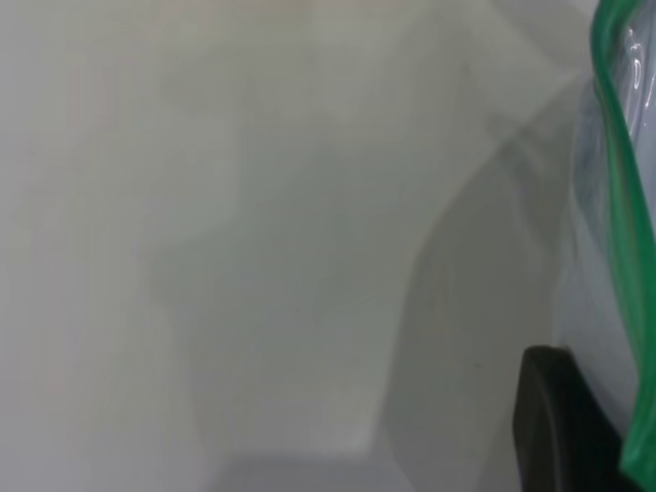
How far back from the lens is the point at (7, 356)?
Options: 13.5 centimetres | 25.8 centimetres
25.8 centimetres
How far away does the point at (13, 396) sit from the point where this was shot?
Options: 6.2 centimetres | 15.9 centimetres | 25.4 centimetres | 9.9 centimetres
25.4 centimetres
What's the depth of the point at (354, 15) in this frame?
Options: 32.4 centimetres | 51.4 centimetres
32.4 centimetres
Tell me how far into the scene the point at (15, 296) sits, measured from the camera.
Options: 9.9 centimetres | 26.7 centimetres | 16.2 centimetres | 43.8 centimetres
26.7 centimetres
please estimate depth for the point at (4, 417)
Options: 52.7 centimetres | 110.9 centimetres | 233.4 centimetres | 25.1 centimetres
25.1 centimetres
